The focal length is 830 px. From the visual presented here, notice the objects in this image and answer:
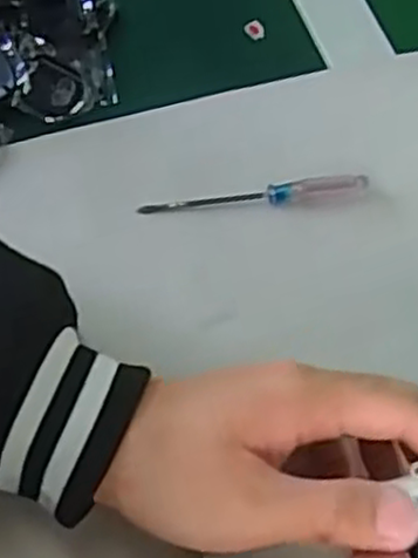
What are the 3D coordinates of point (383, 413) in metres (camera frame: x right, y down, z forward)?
(0.062, 0.047, 0.306)

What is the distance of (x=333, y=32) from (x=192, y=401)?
247 millimetres

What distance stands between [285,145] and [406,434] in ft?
0.563

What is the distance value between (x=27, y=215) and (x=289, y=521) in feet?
0.661

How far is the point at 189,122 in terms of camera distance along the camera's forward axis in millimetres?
430

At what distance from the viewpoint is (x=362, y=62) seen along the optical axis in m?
0.449

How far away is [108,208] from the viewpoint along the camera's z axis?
0.411 m

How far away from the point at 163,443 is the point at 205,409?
0.019 meters

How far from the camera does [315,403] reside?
30.2 cm

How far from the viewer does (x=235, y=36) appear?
45.6 cm

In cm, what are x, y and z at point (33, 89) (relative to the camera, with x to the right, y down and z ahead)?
(-9.1, -9.8, 42.0)

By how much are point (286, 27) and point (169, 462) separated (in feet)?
0.876

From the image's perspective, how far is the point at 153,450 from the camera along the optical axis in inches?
11.91

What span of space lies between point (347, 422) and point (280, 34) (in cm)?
24.2

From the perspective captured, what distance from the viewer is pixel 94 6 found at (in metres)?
0.446

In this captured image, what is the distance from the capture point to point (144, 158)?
1.373 ft

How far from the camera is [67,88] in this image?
42.6cm

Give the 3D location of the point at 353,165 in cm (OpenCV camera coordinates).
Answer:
(7.3, -5.8, 42.0)
